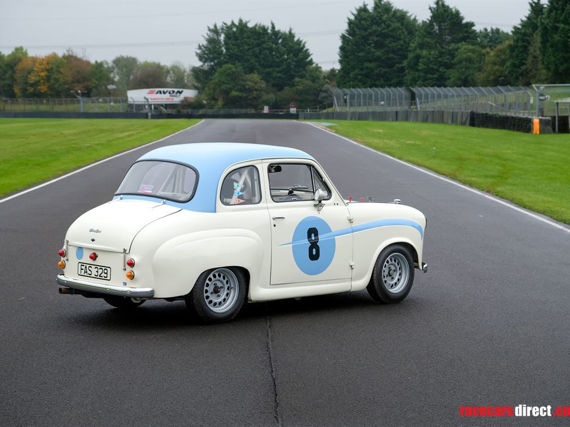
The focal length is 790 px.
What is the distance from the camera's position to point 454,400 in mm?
5407

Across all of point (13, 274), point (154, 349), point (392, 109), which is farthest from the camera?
point (392, 109)

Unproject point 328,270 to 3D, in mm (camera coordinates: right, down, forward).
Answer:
(445, 580, 8056)

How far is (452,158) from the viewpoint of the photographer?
28718 millimetres

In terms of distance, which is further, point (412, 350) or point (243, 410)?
point (412, 350)

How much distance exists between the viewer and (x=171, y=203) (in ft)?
24.3

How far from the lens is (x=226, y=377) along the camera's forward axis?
19.1 ft

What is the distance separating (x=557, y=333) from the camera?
285 inches

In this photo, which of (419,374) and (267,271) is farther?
(267,271)

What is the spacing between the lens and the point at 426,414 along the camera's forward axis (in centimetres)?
514

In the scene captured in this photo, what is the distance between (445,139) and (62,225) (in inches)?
1085

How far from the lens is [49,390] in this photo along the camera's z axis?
5465 millimetres

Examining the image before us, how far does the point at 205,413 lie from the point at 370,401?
1128 millimetres

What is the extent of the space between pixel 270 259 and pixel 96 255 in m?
1.65

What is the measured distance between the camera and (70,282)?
7.19 m

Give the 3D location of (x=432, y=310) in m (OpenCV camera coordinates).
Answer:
(1.52, 1.00, 8.12)

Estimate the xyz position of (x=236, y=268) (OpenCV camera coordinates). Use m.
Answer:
(-0.46, 0.51, 7.38)

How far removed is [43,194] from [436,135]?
26.6 m

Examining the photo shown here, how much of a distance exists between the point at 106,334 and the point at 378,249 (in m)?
3.02

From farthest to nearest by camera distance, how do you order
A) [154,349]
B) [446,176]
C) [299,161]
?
[446,176]
[299,161]
[154,349]

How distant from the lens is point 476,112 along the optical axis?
162 feet

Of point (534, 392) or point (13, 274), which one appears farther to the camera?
point (13, 274)

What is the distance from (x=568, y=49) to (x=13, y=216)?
74.5m
